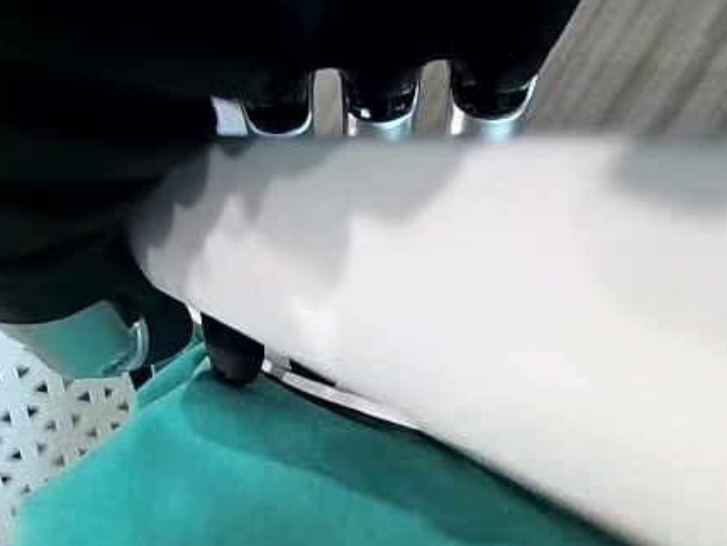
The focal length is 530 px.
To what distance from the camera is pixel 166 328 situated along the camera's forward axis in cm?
11.0

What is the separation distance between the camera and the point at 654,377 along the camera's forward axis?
0.06 meters

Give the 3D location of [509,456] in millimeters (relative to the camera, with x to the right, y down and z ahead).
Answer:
(21, 27, 76)

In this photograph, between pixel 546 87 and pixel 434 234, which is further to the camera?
pixel 546 87

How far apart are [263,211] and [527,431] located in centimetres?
4.8

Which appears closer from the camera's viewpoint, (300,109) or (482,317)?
(482,317)

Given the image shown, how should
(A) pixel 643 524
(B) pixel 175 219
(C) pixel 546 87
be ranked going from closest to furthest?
(A) pixel 643 524
(B) pixel 175 219
(C) pixel 546 87

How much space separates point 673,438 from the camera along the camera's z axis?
2.47 inches

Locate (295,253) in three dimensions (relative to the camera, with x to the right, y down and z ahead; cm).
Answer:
(-1.0, -0.3, 7.6)

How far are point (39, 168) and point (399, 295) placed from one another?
4.7 centimetres

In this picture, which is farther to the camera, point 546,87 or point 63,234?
point 546,87

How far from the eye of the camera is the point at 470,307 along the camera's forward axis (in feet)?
0.23

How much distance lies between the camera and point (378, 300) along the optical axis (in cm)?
7.4

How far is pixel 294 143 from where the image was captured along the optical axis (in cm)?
8.1

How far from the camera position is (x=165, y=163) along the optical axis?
7.1 cm

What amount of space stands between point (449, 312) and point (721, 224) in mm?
30

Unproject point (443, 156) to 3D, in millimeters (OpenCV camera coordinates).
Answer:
(9, -14, 68)

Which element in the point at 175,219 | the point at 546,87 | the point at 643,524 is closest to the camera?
the point at 643,524

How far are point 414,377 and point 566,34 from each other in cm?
94.5

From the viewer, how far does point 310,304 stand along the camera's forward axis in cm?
7.7

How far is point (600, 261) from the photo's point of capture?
0.06 meters

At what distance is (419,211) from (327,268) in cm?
1.5
